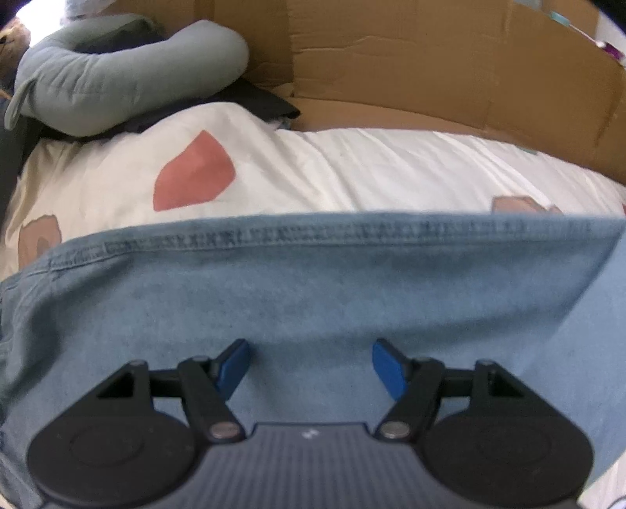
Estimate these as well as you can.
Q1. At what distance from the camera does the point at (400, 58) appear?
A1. Somewhere near 280 mm.

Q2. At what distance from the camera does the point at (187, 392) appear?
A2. Somewhere near 78 mm.

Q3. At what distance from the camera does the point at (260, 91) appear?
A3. Somewhere near 294 mm.

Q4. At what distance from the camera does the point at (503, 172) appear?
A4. Somewhere near 243 mm.

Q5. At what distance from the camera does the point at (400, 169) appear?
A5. Somewhere near 236 mm.

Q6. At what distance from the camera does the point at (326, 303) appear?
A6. Somewhere near 149 mm.

